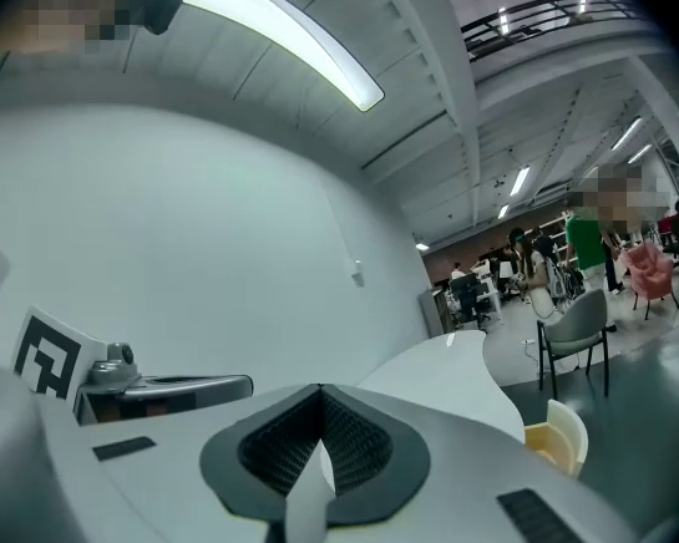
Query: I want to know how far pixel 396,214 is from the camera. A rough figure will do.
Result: 248 centimetres
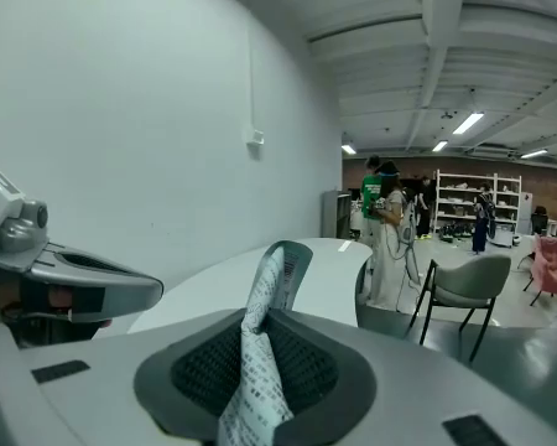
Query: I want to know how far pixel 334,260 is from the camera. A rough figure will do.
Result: 84 centimetres
